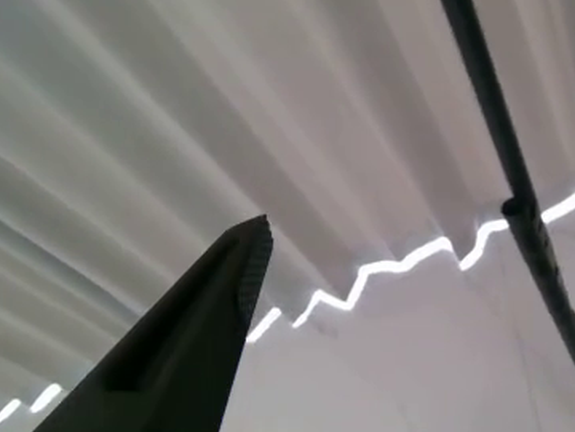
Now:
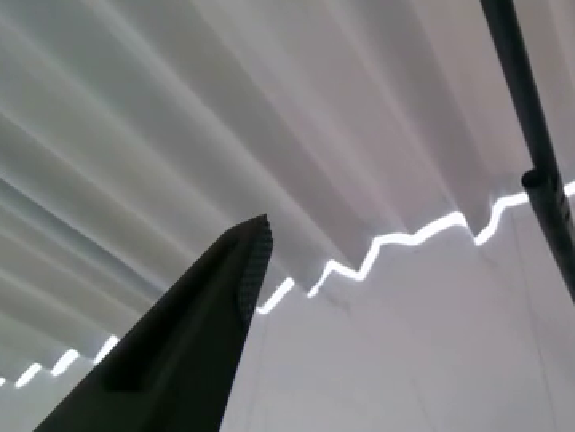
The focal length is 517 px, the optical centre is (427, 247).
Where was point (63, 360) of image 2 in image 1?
[43, 396]
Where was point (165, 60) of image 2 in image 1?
[152, 93]
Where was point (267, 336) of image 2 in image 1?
[256, 366]
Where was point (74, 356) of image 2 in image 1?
[55, 390]
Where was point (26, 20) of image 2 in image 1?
[14, 57]
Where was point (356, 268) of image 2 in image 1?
[344, 297]
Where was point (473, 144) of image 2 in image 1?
[457, 171]
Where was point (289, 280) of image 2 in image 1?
[276, 310]
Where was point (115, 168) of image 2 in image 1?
[102, 200]
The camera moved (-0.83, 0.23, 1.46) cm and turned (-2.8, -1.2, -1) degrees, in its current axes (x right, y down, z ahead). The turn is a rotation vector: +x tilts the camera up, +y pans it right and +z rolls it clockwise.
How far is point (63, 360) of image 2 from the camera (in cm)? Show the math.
Match in image 1: (43, 396)
Lens distortion: small
With the camera's turn undone = (43, 396) rotated by (2.8, 1.2, 1) degrees = (62, 361)
Shift in x = 62 − 63 = -1 px, too small to triangulate
Estimated depth ≈ 177.7 cm
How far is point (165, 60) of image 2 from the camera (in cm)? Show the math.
Match in image 1: (152, 93)
Lens distortion: small
With the camera's turn undone = (152, 93) rotated by (2.8, 1.2, 1) degrees = (164, 62)
Shift in y = 62 − 60 = 2 px, too small to triangulate
Estimated depth ≈ 103.3 cm
